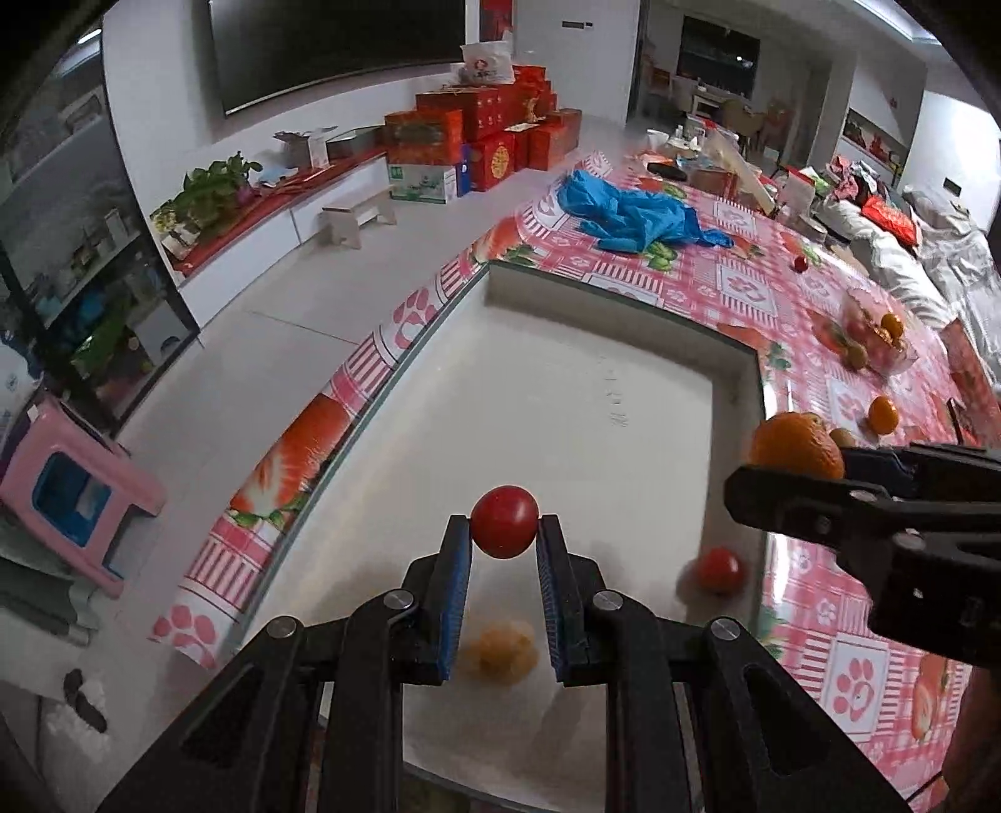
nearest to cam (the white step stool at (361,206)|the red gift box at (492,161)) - the white step stool
